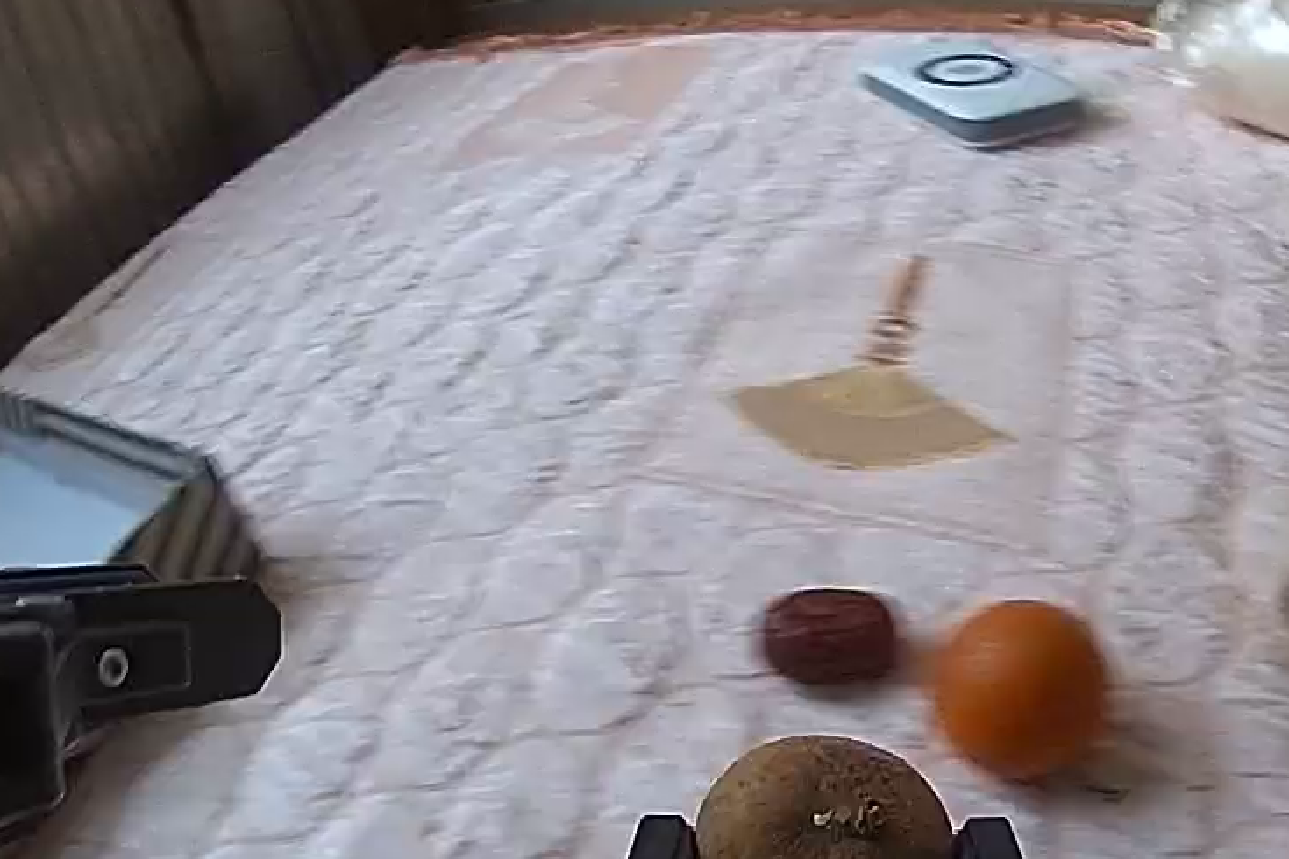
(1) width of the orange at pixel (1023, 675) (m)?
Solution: Approximately 0.030 metres.
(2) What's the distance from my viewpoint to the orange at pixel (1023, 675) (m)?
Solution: The depth is 0.178 metres.
